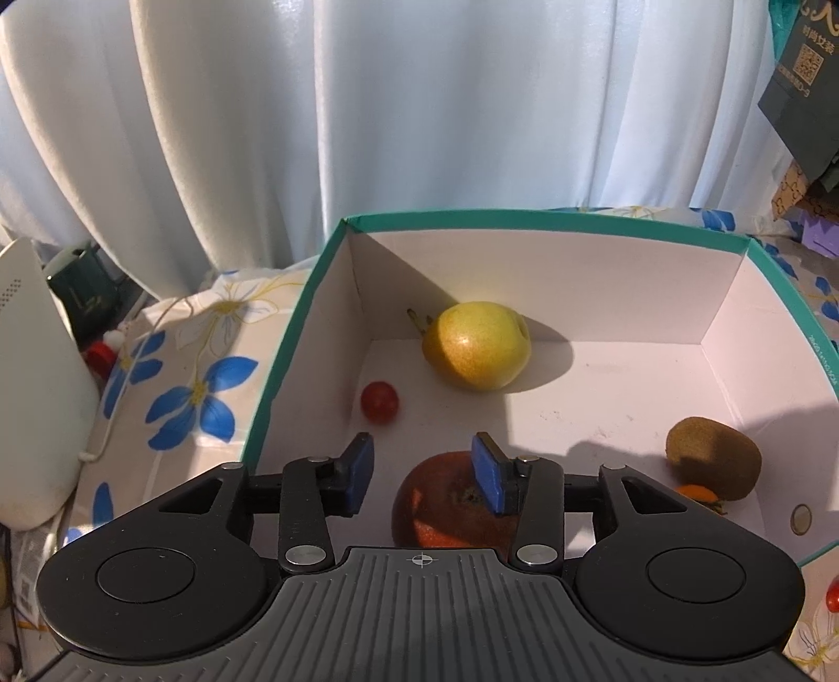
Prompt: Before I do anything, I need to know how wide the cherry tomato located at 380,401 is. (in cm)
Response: 2.5 cm

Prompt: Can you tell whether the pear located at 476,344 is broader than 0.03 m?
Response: Yes

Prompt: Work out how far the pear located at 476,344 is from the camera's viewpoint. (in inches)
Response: 8.9 in

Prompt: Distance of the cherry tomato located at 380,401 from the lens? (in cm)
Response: 24.1 cm

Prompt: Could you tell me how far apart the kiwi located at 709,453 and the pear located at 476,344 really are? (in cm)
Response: 15.8 cm

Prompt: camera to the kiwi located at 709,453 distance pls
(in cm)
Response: 17.8 cm

